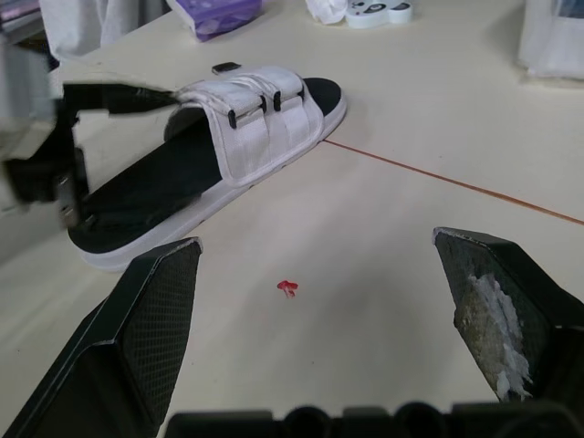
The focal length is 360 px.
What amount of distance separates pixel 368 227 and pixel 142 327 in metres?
0.172

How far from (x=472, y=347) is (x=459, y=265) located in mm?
19

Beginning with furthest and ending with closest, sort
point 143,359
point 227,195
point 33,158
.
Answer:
point 227,195, point 33,158, point 143,359

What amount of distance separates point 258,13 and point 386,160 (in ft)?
1.244

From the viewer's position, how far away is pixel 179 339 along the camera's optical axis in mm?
83

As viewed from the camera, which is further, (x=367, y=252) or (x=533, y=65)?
(x=533, y=65)

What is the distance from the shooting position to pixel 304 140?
28.3 centimetres

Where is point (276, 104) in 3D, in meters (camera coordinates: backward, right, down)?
(-0.264, -0.014, -0.087)

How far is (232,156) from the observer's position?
0.829 feet

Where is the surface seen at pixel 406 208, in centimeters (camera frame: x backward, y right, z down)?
(-22.4, 7.1, -0.8)

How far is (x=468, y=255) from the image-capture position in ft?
0.269

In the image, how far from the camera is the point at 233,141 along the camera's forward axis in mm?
250

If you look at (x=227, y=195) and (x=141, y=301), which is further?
(x=227, y=195)

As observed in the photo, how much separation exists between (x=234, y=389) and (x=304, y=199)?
0.128 m

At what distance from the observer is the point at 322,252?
21.4cm

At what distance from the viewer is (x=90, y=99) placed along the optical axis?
0.224 metres

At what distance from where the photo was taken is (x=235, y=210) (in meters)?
0.249

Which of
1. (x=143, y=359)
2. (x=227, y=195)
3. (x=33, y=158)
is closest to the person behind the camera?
(x=143, y=359)

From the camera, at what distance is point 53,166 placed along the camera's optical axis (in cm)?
19.6

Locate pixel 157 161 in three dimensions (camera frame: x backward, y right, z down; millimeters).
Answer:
(-289, -113, -50)

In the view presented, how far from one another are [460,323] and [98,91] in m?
0.245

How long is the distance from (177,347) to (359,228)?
15.6 cm
